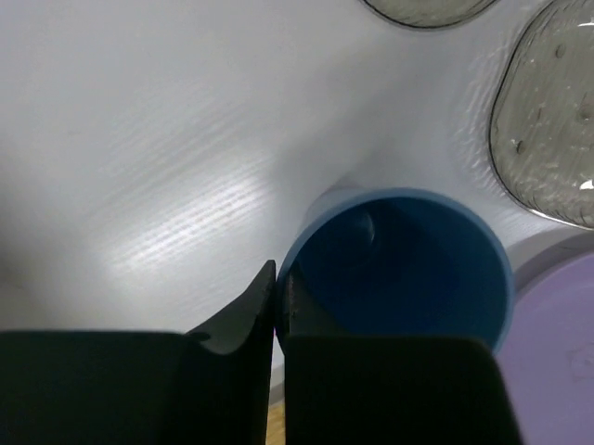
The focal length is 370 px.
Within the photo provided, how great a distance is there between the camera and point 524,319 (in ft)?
0.846

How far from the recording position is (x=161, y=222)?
252 mm

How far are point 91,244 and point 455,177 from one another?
0.256 meters

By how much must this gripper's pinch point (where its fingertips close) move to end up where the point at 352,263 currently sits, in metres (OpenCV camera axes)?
(0.045, 0.010, 0.105)

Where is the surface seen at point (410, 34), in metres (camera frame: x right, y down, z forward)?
(0.072, -0.121, 0.228)

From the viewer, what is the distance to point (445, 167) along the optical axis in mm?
245

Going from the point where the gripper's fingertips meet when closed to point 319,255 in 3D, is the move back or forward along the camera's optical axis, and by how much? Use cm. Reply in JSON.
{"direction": "forward", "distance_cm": 10.2}

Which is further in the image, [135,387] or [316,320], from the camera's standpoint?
[316,320]

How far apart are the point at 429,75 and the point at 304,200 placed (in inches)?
4.49

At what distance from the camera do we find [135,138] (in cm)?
24.1

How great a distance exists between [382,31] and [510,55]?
0.084m

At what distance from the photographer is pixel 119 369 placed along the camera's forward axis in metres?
0.032

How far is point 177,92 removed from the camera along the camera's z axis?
0.772 feet

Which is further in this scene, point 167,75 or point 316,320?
point 167,75

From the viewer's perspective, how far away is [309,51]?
0.231 metres

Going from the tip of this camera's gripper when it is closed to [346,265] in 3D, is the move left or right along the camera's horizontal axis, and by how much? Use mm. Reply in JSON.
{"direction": "right", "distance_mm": 41}

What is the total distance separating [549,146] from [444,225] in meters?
0.138

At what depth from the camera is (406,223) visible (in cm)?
21.1

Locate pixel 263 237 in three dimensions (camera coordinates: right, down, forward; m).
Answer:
(-0.024, 0.008, 0.255)

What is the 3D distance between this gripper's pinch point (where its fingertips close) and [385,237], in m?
0.110

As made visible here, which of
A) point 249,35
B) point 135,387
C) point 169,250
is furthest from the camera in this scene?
point 169,250

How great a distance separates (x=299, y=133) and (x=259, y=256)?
89 millimetres

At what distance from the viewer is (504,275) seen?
0.136m

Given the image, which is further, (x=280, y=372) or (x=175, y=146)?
(x=175, y=146)

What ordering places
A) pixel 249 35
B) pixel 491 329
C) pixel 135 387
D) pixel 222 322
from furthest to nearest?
pixel 249 35
pixel 491 329
pixel 222 322
pixel 135 387

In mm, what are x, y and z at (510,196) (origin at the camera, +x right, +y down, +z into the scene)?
(147, -21, 249)

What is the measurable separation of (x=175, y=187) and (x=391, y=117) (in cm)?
15.1
